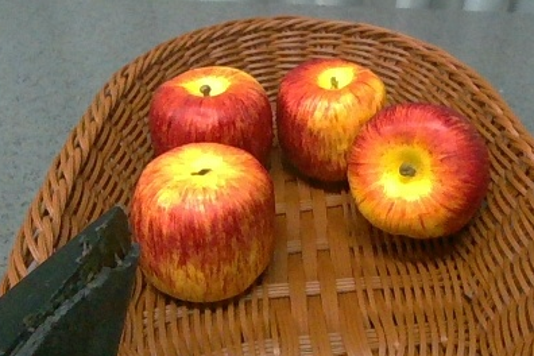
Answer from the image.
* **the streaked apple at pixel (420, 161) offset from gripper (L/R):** right by 0.05 m
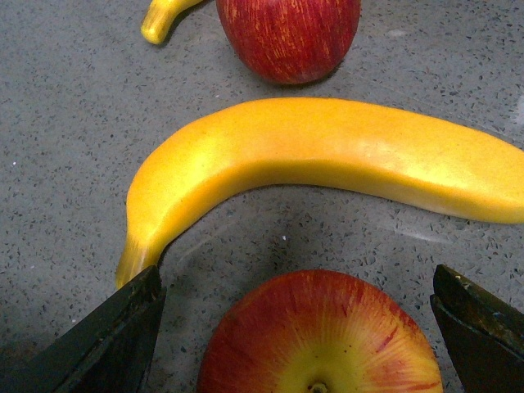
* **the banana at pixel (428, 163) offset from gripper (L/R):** right by 0.06 m
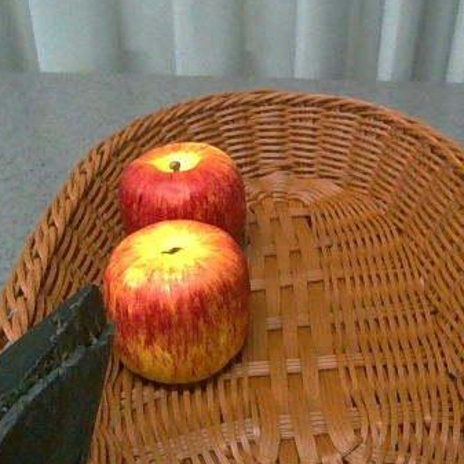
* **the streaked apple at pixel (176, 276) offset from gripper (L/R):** left by 0.05 m
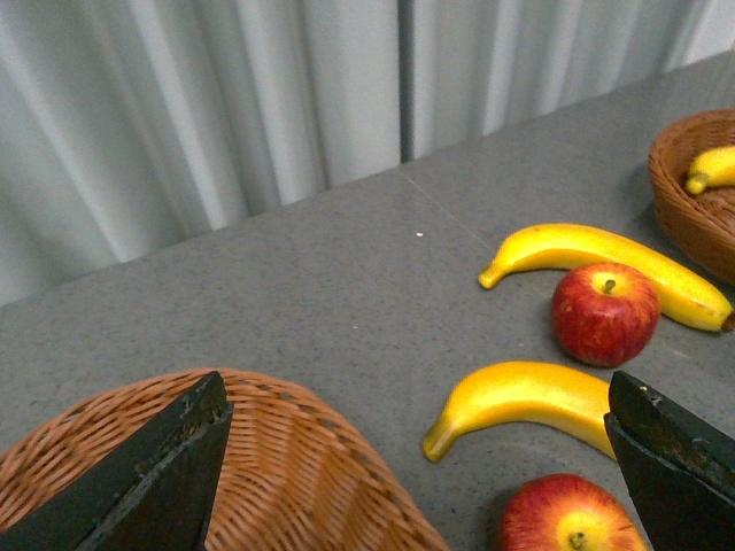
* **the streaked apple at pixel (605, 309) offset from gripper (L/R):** right by 0.15 m
